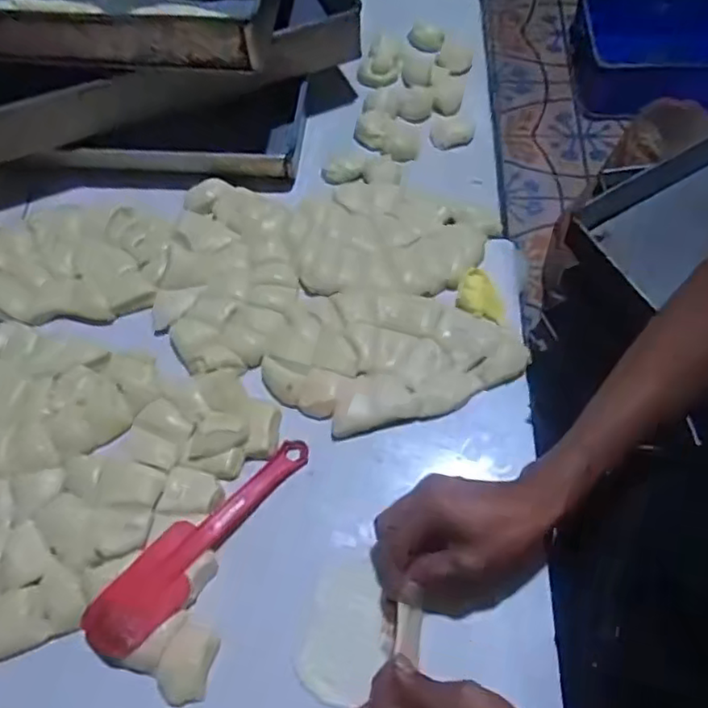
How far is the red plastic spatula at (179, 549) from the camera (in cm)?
48.2
